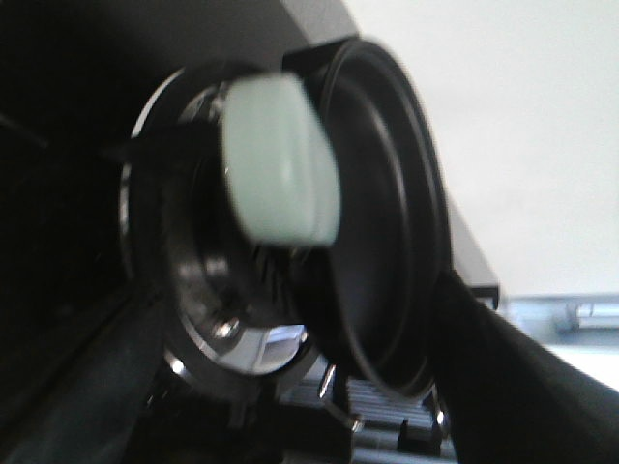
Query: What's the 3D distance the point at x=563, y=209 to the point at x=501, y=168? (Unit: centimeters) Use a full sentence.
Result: The point at x=563, y=209 and the point at x=501, y=168 are 17cm apart.
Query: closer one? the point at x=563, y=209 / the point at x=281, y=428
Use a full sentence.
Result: Comparing the point at x=563, y=209 with the point at x=281, y=428, the nearer to the camera is the point at x=281, y=428.
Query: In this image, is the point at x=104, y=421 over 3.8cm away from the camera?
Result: Yes.
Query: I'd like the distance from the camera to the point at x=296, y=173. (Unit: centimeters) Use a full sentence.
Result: Relative to the camera, the point at x=296, y=173 sits at a depth of 13cm.
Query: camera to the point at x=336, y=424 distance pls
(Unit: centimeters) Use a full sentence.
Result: The point at x=336, y=424 is at a depth of 21cm.
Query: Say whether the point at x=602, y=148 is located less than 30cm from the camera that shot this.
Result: No.
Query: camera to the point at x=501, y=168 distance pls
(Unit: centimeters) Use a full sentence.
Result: The depth of the point at x=501, y=168 is 68cm.
